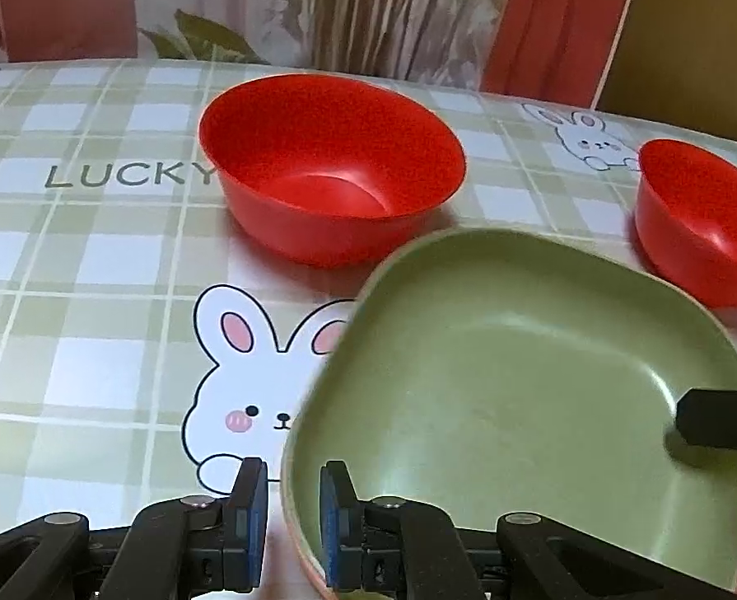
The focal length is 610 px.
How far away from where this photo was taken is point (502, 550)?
3.60 inches

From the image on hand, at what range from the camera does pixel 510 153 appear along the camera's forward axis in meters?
0.36

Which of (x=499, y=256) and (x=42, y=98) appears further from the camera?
(x=42, y=98)

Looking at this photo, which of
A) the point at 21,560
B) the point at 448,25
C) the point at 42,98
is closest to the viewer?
the point at 21,560

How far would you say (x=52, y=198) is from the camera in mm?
263

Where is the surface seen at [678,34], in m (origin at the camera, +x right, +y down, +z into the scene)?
(0.265, -0.221, 0.437)

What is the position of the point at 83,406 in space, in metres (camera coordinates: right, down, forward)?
(-0.097, 0.036, 0.194)

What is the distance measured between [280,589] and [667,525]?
5.26 inches

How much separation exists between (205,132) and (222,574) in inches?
7.52

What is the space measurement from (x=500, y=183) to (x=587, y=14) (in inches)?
7.98

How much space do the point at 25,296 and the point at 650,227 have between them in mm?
289

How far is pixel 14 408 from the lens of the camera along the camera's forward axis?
0.613 feet

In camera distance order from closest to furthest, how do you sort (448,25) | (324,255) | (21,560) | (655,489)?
(21,560) → (655,489) → (324,255) → (448,25)

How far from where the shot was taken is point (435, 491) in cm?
18.9

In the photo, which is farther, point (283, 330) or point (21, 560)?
point (283, 330)

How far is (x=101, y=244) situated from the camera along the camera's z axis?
0.814ft

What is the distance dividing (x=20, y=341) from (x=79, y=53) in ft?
1.00

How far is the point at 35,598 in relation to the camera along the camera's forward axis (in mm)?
63

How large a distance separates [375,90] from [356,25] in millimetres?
182

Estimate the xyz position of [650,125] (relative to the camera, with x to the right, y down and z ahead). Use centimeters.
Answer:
(23.7, -14.4, 46.2)

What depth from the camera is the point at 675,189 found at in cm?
32.7

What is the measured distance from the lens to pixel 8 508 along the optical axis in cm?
16.3

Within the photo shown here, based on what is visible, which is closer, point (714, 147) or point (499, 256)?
point (499, 256)
